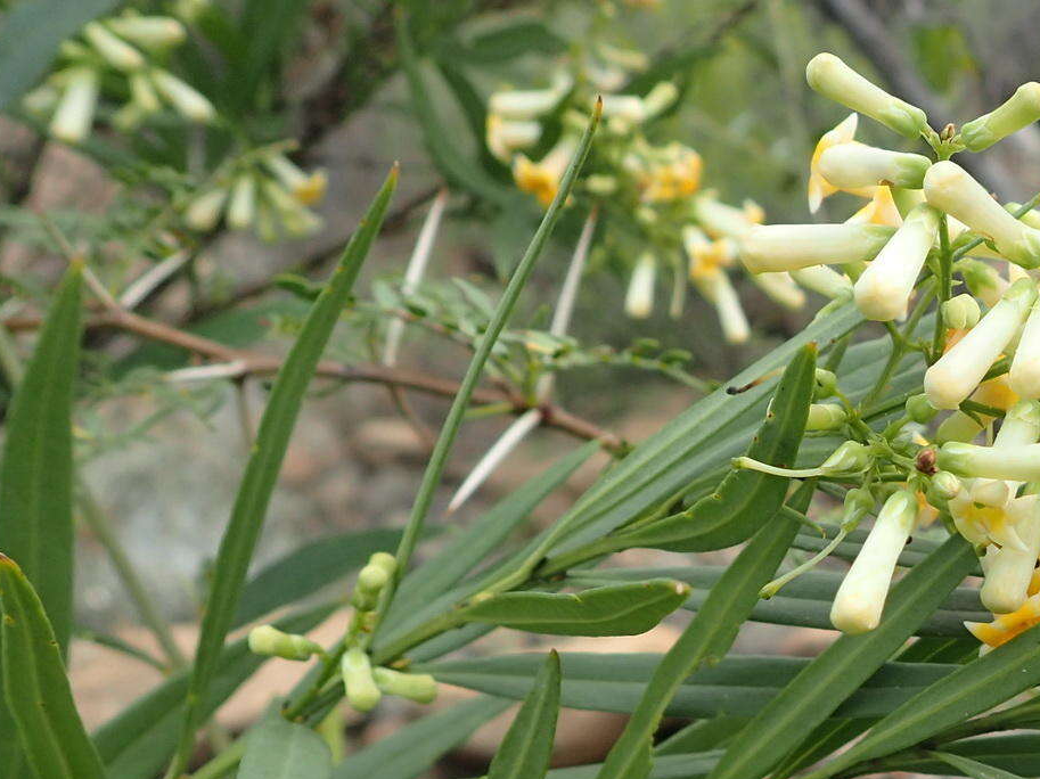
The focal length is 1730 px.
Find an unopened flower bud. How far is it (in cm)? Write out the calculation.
Pixel: (874, 566)
Opposite edges: (845, 632), (908, 490)
Size in the image = sqrt((908 - 845)^2 + (632 - 490)^2) = 155 px
Actual size ≈ 1.2 cm
Distance = focal length * actual size / size in the image = 1730 * 1.2 / 155 = 13.4 cm
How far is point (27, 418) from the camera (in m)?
0.155
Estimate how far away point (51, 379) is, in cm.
15.4
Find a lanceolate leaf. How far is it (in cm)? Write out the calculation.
Pixel: (269, 465)
Opposite edges: (170, 769), (394, 169)
Size in the image = sqrt((394 - 170)^2 + (769 - 169)^2) = 640 px
Actual size ≈ 5.9 cm
Distance = focal length * actual size / size in the image = 1730 * 5.9 / 640 = 15.9 cm
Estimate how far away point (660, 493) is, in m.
0.143
